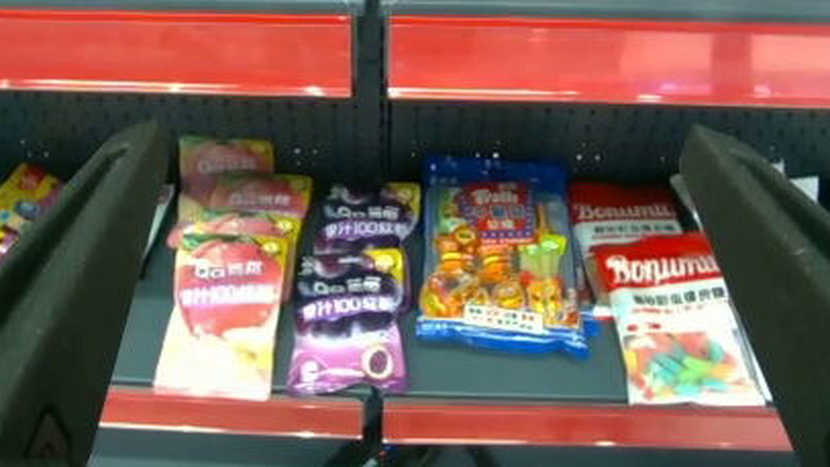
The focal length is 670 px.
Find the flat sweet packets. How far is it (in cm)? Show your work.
Position in the image: (502, 257)
Opposite edges: (425, 251), (573, 259)
Span in the image = √((573 − 425)² + (259 − 251)²) = 148 px
True span ≈ 14.9 cm
Distance from the camera = focal length × true span ÷ span in the image = 670 × 14.9 ÷ 148 = 67.5 cm
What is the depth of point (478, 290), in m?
0.648
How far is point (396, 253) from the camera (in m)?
0.693
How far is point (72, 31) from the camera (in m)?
0.331
